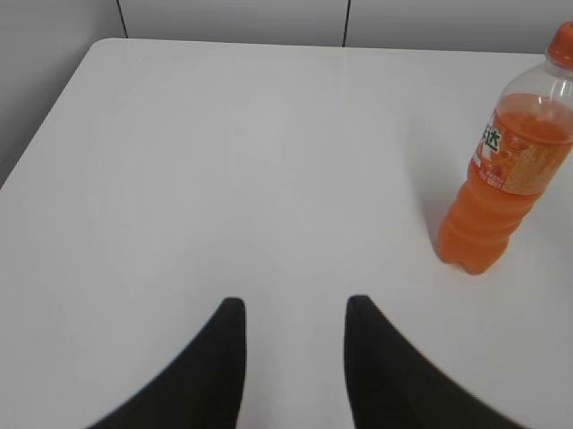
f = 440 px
- where's the label relative to the fingertips? xyz in m, axes x right, y down, z forward
= 0.166, -0.061, 0.209
- how far away is the bottle from the gripper's fingertips in x, y and z? use m and camera axes x right, y down, z forward, measuring from the fingertips.
= 0.166, -0.076, 0.194
